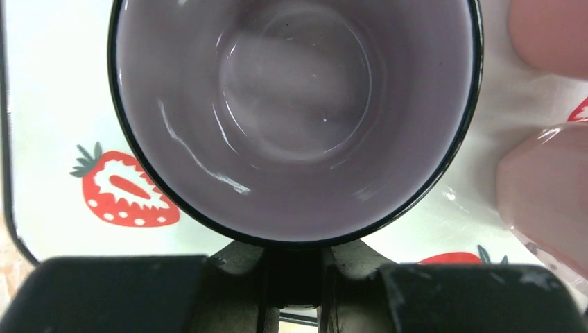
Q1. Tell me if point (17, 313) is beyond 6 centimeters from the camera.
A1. no

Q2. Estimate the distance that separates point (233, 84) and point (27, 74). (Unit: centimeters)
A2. About 12.2 centimeters apart.

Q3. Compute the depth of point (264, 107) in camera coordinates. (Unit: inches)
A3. I'd estimate 5.5 inches.

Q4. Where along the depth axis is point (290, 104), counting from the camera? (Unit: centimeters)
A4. 14.0 centimeters.

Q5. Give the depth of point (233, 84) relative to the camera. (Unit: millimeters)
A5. Depth: 135 millimeters.

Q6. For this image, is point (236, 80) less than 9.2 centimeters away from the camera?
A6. no

